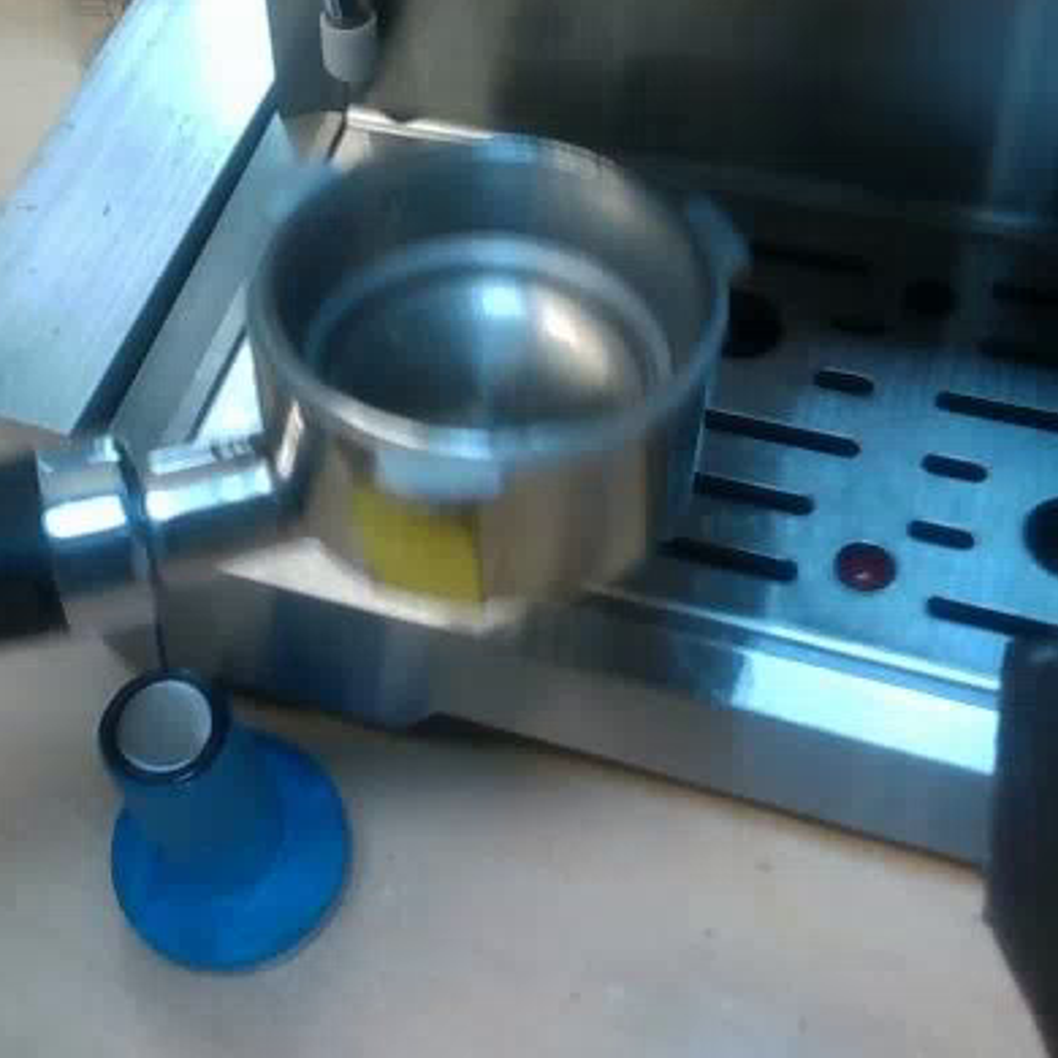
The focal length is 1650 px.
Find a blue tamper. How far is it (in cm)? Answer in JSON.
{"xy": [221, 826], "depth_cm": 31.4}
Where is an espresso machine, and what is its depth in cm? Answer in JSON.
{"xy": [777, 1], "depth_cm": 34.1}
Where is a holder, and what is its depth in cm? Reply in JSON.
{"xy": [489, 392], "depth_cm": 23.8}
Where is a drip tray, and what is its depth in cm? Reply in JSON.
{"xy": [939, 459], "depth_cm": 33.1}
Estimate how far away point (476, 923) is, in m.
0.34
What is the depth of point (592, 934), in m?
0.34
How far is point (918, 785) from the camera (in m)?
0.30
